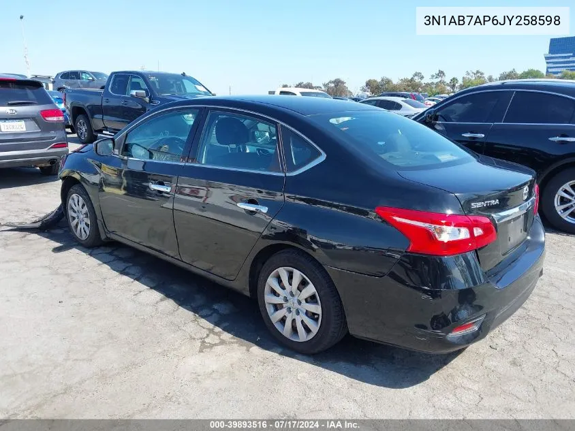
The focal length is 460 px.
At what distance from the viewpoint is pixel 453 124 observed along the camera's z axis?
628cm

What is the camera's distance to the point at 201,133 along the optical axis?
11.9 feet

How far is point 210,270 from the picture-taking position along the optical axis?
11.7 ft

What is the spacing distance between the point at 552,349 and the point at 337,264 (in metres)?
1.66

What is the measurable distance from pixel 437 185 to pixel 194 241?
190cm

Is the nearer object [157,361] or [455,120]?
[157,361]

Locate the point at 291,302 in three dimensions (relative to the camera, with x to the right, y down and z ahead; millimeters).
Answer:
(29, 571, 3014)

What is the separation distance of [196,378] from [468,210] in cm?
187

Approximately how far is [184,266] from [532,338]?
2668 mm

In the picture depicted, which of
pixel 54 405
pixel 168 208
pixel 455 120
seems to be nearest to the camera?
pixel 54 405

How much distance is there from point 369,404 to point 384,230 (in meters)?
0.98

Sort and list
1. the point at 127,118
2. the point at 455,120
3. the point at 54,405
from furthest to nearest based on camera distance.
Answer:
1. the point at 127,118
2. the point at 455,120
3. the point at 54,405

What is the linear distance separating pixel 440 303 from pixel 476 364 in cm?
81

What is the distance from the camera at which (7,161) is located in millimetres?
7257

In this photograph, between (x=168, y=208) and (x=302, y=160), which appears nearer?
(x=302, y=160)

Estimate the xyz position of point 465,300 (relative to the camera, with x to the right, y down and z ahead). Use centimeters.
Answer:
(96, 46, 249)

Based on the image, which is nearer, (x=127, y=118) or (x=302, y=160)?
(x=302, y=160)

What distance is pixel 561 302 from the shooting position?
3756 mm

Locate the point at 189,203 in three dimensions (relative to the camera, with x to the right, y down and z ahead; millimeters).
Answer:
(-760, -95, 3551)

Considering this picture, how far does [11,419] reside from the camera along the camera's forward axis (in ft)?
8.12

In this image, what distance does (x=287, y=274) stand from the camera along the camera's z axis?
9.83 ft

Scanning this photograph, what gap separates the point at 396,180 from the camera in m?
2.62

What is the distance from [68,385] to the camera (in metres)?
2.75
